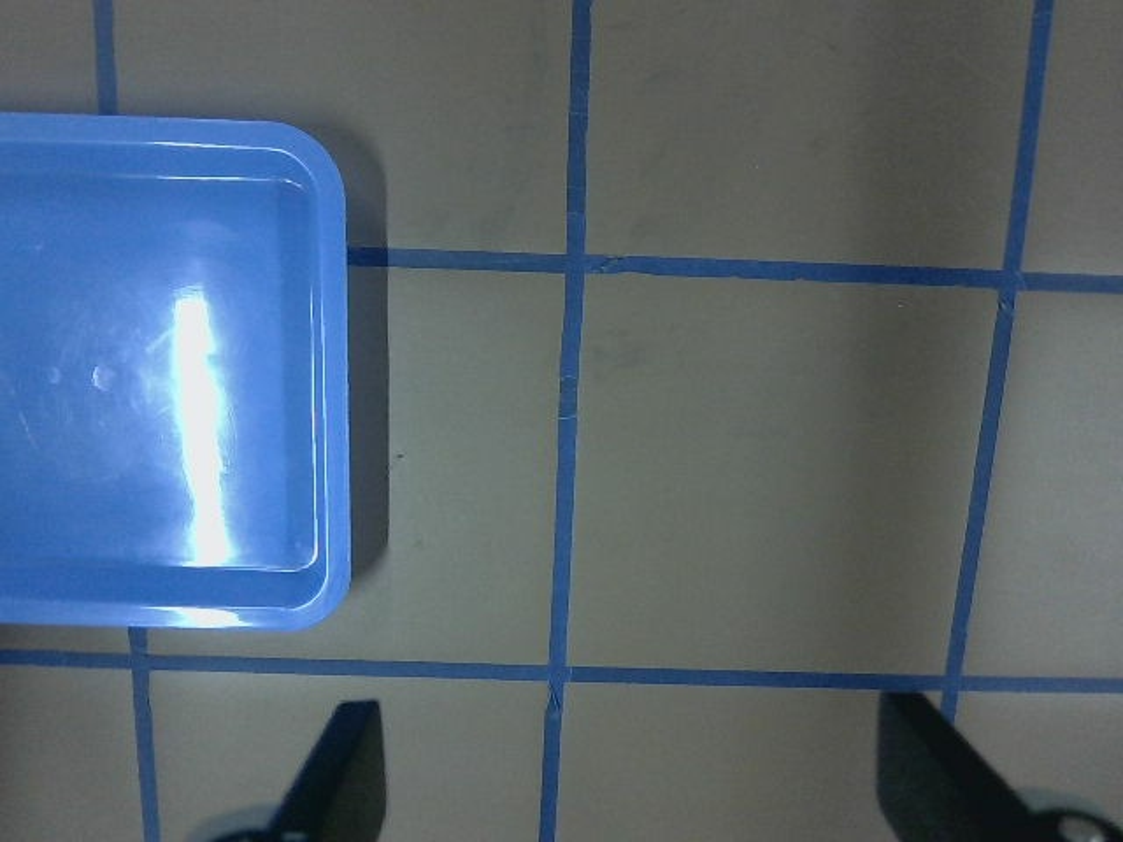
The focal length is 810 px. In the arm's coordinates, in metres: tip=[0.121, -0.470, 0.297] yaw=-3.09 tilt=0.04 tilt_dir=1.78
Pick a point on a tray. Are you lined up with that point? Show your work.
Tray: pixel (172, 249)
Going straight down, the gripper lands at: (585, 454)
Offset right in the picture ≈ -0.219 m
Offset up in the picture ≈ 0.116 m
Picture right, in the arm's axes = (cos(yaw), sin(yaw)) = (cos(-3.09), sin(-3.09)) = (-0.999, -0.052)
Picture up, in the arm's axes = (-sin(yaw), cos(yaw)) = (0.052, -0.999)
Move = offset right * picture right + offset up * picture up = -0.219 * (-0.999, -0.052) + 0.116 * (0.052, -0.999) = (0.225, -0.104) m
Target = tip + move = (0.121, -0.470) + (0.225, -0.104) = (0.346, -0.574) m
Length of the move = sqrt(0.225^2 + (-0.104)^2) = 0.248 m
Lined up (within 0.02 m)? 0.248 >= 0.02, so no
